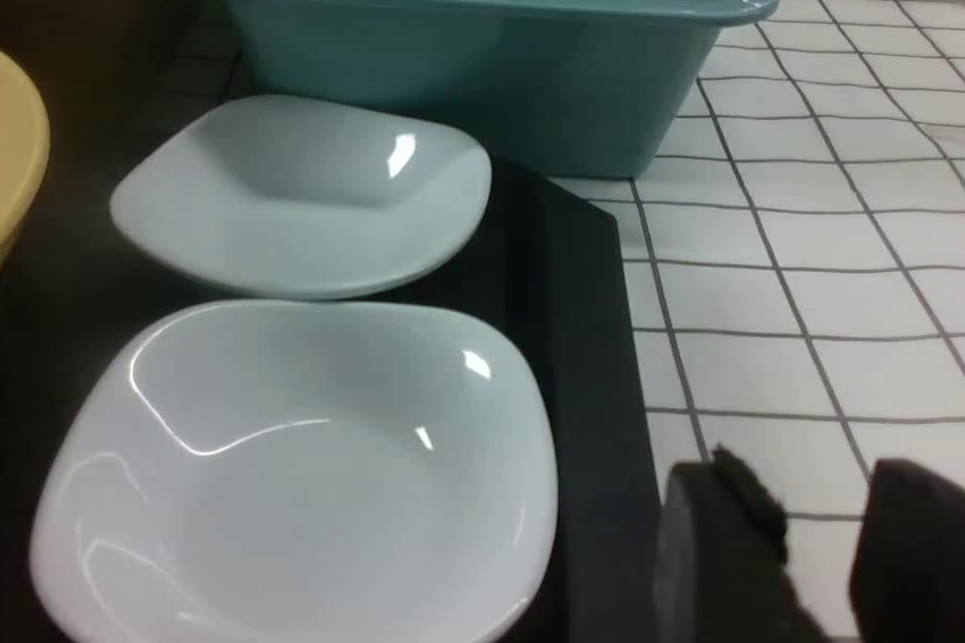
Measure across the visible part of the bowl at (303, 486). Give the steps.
Real size ~ 12.7 cm
Edges: (51, 471), (555, 471)
Apparent size = 555 - 51 = 504 px
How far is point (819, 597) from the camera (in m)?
0.256
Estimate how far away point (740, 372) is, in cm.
32.4
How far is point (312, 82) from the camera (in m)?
0.386
